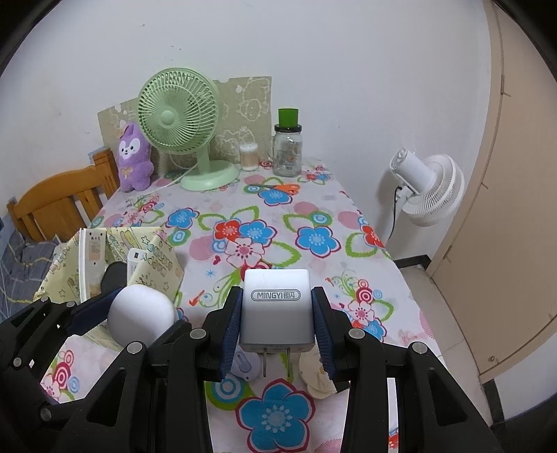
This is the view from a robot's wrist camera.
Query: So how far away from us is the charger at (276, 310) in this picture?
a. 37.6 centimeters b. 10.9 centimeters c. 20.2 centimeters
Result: b
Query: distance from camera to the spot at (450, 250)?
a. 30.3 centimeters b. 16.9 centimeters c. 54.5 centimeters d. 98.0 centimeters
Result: d
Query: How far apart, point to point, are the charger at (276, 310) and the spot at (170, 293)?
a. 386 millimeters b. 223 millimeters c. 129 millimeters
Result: b
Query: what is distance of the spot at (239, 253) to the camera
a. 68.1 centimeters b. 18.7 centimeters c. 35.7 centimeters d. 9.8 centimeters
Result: c
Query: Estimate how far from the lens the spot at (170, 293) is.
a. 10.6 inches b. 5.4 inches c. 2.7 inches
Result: a
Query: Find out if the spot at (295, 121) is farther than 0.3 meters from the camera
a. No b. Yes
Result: b
